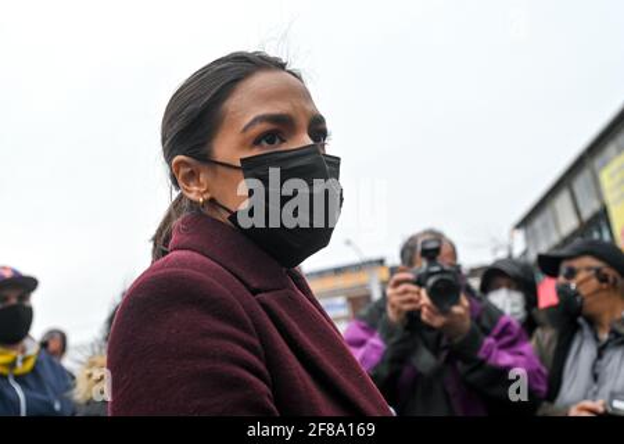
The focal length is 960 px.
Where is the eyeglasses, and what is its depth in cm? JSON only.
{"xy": [576, 269], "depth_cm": 220.6}
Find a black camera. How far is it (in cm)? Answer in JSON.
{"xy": [437, 276], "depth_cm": 206.3}
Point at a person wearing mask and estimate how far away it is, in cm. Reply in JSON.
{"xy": [239, 261], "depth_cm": 121.1}
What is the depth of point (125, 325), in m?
1.104
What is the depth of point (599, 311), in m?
2.141
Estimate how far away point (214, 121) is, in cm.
127.4
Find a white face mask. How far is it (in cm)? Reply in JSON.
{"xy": [509, 303], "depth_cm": 269.4}
